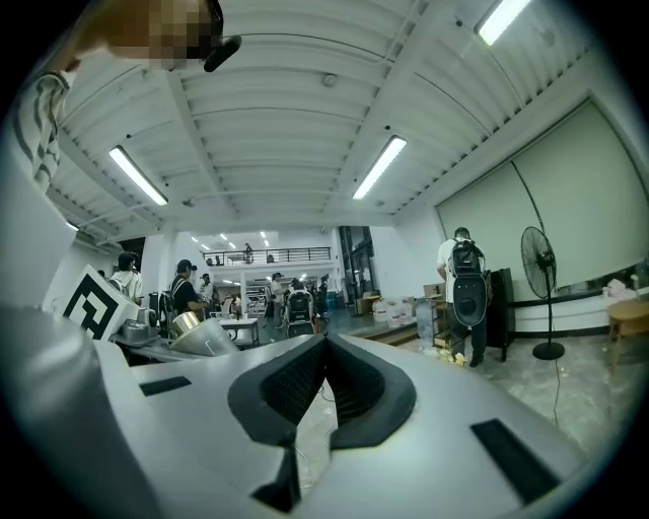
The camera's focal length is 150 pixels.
Q1. Along the optical axis, what's the offset from pixel 400,144 to pixel 231,212?
1. 2 feet 2. 4 feet
A1. 2

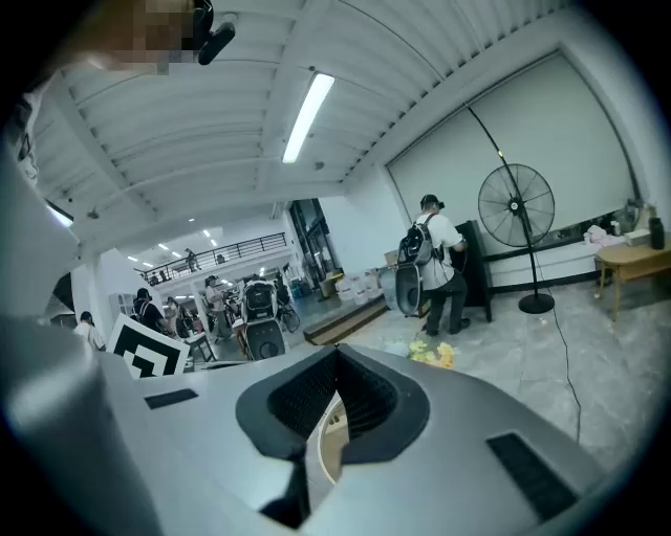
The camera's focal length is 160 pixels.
Q2. Along the optical axis, what's the offset from pixel 468,354 to pixel 311,159?
1. 13 feet 2. 9 feet 3. 6 feet 4. 4 feet
A2. 4

